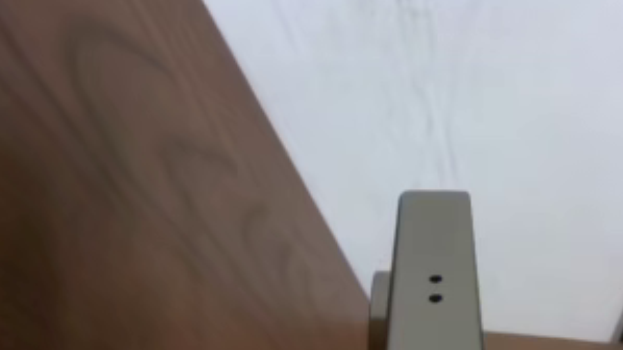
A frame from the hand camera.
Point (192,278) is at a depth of 0.515 metres.
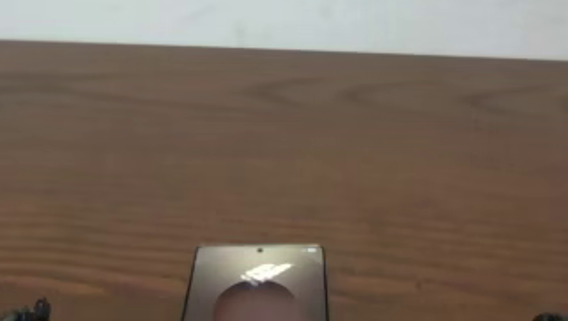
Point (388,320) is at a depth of 0.312 metres.
